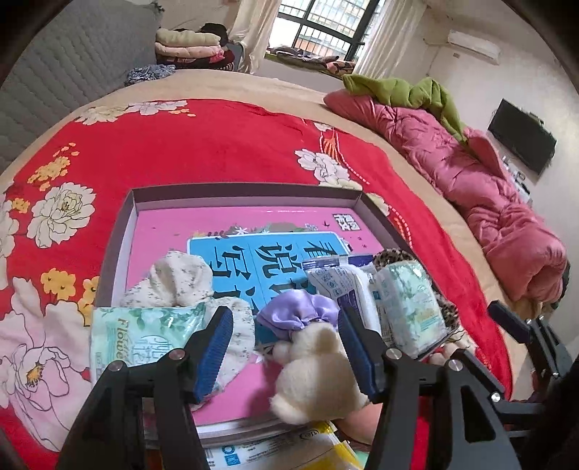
Looking through the camera, the spot at <189, 81> is about 70.3 cm away.
In this image, the depth of the spot at <338, 424> is roughly 11.4 cm.
The vector from the spot at <183, 328> to the spot at <446, 320> has a length of 21.8 cm.
From the lens, the spot at <146, 339> is about 9.2 cm away.
From the viewpoint of this photo, the spot at <273, 75> is 200.9 cm away.
Along the camera's viewing axis, the spot at <446, 320> is 16.7 cm out.
The spot at <183, 328> lies at roughly 10.2 cm from the camera.
